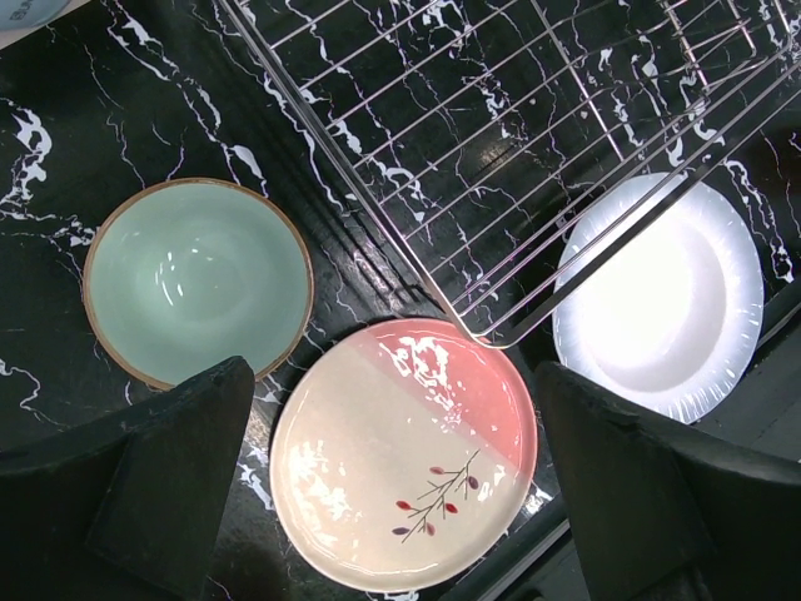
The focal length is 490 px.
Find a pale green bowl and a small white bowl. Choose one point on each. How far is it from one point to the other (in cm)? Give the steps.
Pale green bowl: at (198, 269), depth ≈ 29.8 cm
Small white bowl: at (663, 324), depth ≈ 42.0 cm
Difference in the image plane ≈ 35.4 cm
Depth difference = 42.0 - 29.8 = 12.2 cm
Straight-line distance = sqrt(difference in the image plane^2 + depth difference^2) = sqrt(35.4^2 + 12.2^2) = 37.4 cm
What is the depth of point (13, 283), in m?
0.296
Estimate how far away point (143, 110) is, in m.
0.311
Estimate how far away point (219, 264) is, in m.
0.301
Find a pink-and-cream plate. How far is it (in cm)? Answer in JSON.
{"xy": [404, 457], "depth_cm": 37.1}
